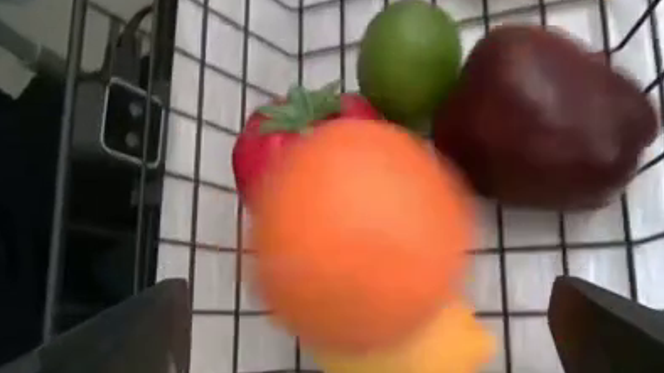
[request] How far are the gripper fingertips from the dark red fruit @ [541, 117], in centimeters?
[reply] 11.4 centimeters.
